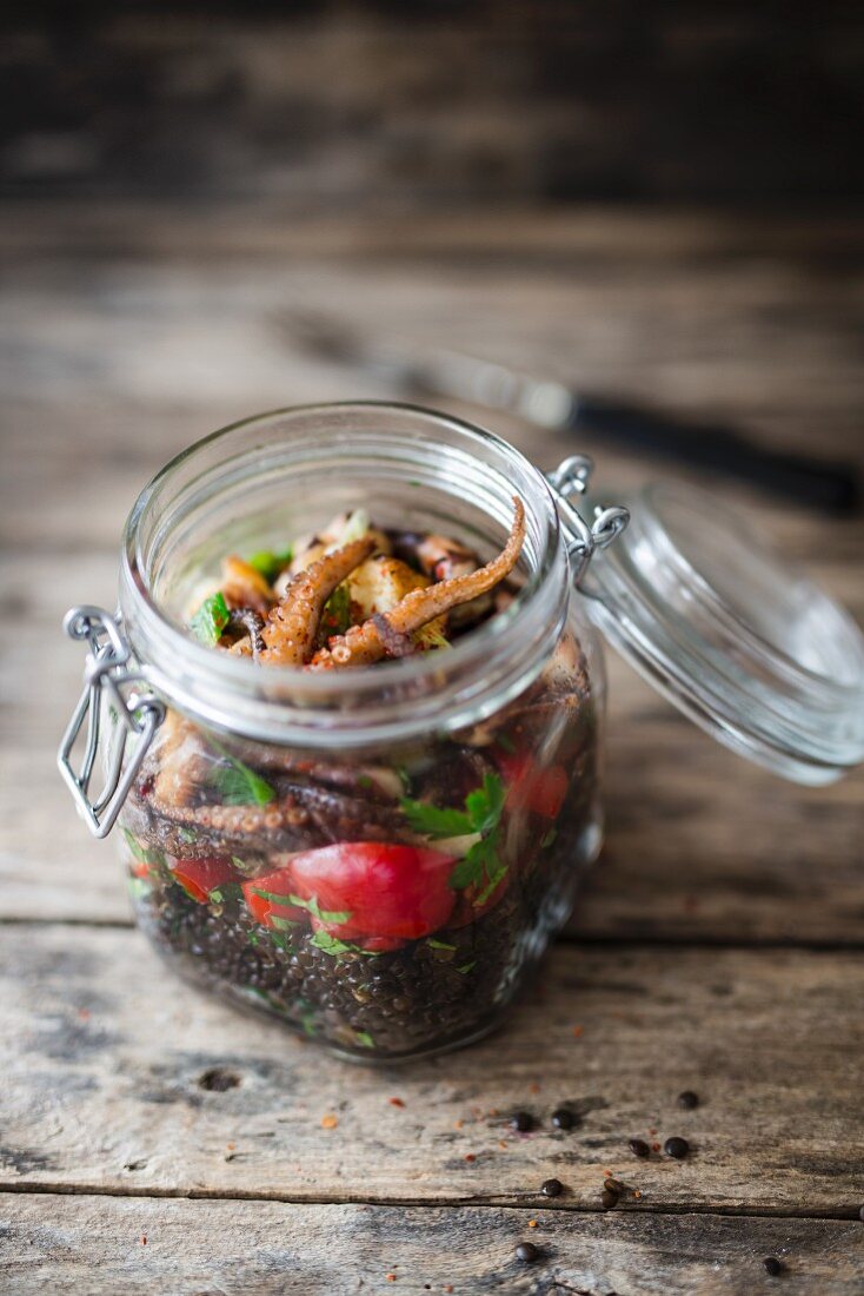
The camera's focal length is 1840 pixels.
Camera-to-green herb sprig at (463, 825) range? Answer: 38.9 centimeters from the camera.
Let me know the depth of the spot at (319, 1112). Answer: The spot at (319, 1112) sits about 43.2 centimeters away.
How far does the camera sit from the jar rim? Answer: I'd estimate 37.2 centimeters.
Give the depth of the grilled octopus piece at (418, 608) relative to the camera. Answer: Depth: 39.4 centimeters.
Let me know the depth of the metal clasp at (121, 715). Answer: Roughly 40.2 centimeters.
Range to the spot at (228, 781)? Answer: Somewhere near 39.5 centimeters.
